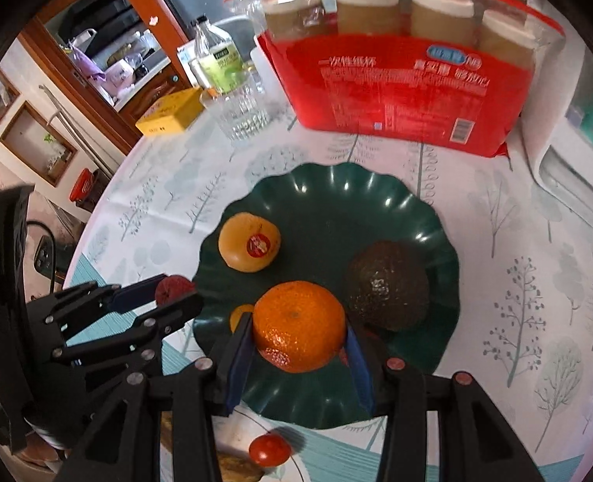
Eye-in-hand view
Measure how far the spot at column 139, row 351 and the cherry tomato at column 269, row 450 are from each other. Answer in centimetres. Tell me briefly.
Answer:
Close to 13.6 centimetres.
Tell me the distance from the camera to the cherry tomato at column 269, row 450. Answer in centimetres. Tell me briefly.
Answer:
Approximately 13.7 centimetres.
Distance of the spot at column 192, row 395 from camera < 9 centimetres? (yes/no)
Answer:
yes
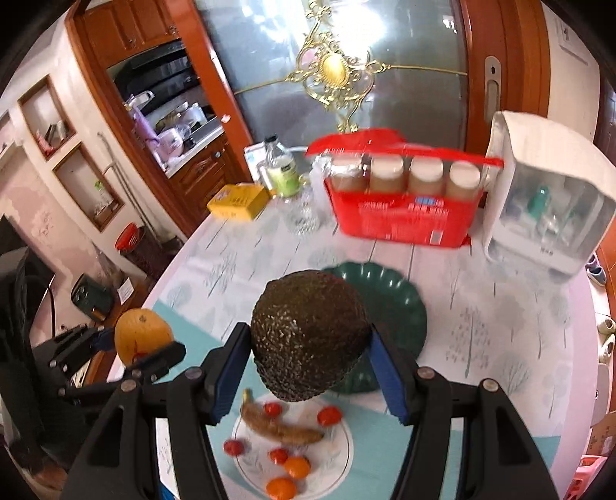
Measure how far the spot at column 249, row 131 and the white plate at column 341, row 457 are from each other. Answer in centimetres. Tell me briefly.
Answer:
Close to 81.7 centimetres.
Tell me the distance from the camera to the white plate at column 341, row 457. Answer in centimetres. Tell me briefly.
Answer:
Approximately 26.3 centimetres.
Distance of the browned banana at column 287, row 427 from camera < 10 centimetres? (yes/no)
Answer:
no
